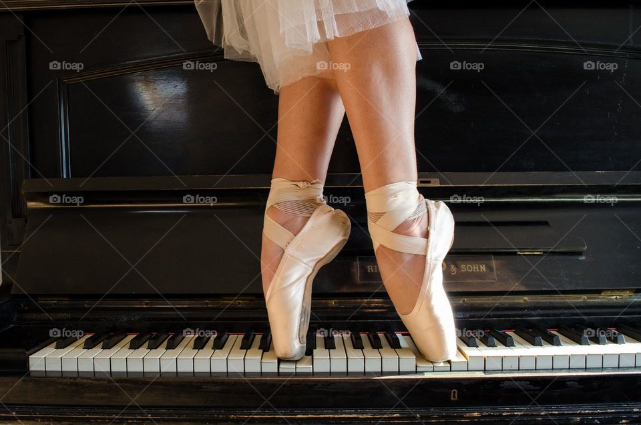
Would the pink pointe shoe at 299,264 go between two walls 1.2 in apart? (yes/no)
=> No
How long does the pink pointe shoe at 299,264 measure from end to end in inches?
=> Best guess, 9.9 in.
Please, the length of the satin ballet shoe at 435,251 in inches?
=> Probably 9.4 in.
